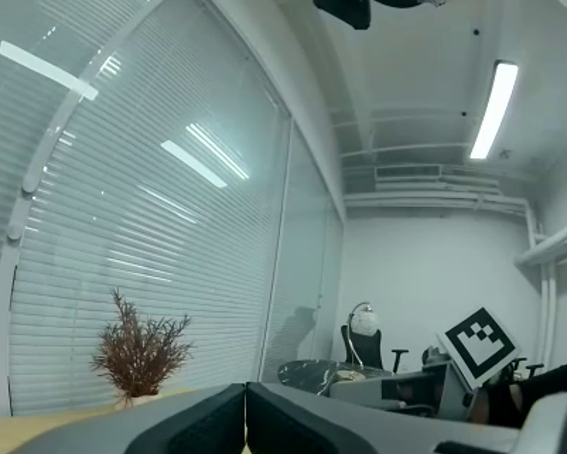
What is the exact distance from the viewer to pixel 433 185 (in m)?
2.680

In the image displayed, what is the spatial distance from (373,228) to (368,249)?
13.54 inches

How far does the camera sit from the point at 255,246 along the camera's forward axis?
3.373ft

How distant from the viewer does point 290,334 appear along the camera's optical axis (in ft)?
4.459

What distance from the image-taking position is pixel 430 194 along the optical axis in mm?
2659

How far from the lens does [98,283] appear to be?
377 millimetres

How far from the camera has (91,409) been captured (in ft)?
0.840

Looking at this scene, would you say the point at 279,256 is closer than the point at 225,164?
No

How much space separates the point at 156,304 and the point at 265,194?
79.5 cm

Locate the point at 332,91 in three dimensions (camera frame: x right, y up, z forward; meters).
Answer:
(0.605, 1.596, 2.423)

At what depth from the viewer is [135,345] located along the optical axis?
30.4cm

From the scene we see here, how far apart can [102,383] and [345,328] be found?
7.937 ft

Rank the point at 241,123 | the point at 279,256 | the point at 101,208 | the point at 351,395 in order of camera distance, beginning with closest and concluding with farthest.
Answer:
1. the point at 351,395
2. the point at 101,208
3. the point at 241,123
4. the point at 279,256

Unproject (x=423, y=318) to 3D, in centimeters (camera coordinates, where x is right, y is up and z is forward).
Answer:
(190.7, -111.3, 247.7)

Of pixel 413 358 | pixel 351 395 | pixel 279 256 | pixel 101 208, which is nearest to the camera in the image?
pixel 351 395

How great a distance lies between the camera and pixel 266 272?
1.118m

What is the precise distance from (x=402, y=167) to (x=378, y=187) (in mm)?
449

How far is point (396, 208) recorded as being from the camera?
322.1 cm

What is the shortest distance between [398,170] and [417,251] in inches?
44.72

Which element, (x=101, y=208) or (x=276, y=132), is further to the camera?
(x=276, y=132)

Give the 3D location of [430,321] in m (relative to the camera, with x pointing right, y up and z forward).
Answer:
(1.998, -1.137, 2.432)

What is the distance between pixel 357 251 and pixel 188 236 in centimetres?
289.1

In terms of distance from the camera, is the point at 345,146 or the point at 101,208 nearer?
the point at 101,208
